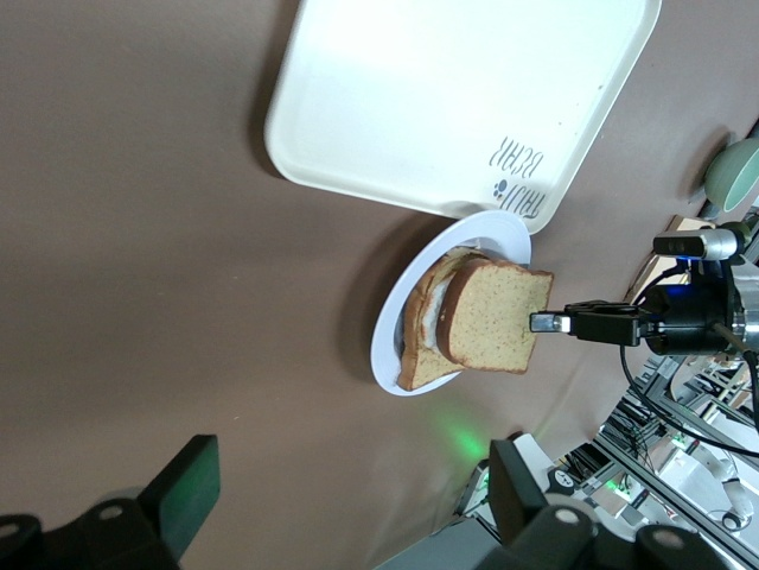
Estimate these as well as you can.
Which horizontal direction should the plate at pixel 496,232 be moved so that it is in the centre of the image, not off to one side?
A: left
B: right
A
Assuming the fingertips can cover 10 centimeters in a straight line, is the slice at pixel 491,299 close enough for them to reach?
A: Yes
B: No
B
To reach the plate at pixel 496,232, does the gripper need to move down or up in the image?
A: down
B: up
B
